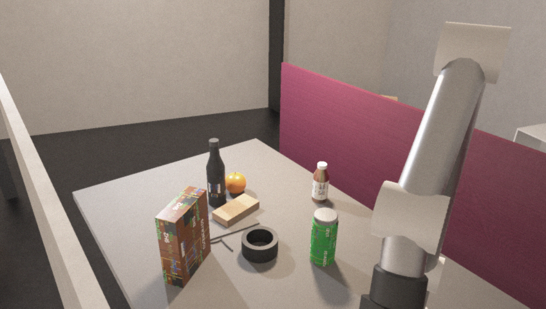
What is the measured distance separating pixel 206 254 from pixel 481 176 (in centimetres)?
80.1

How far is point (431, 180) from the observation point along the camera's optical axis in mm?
493

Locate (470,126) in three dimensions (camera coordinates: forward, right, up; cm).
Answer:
(59.2, 29.2, 4.1)

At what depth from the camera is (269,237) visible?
1.145 m

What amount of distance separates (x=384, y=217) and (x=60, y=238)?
14.73 inches

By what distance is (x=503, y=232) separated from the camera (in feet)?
3.673

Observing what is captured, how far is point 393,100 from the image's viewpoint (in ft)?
4.334

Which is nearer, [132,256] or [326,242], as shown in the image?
[326,242]

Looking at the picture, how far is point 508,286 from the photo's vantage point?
1.149 metres

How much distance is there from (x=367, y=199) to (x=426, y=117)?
1038mm

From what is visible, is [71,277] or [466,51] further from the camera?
[466,51]

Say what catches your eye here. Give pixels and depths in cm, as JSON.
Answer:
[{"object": "box", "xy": [235, 210], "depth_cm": 126.1}, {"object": "bottle", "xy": [320, 183], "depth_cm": 130.9}]

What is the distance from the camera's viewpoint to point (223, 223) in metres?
1.231

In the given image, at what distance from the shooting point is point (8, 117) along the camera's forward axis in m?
0.739

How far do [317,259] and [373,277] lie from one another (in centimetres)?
56.6

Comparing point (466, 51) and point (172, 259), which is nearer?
point (466, 51)

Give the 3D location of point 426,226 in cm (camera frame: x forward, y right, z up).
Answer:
(47.0, 18.1, -8.4)

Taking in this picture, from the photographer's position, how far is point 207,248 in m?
1.103
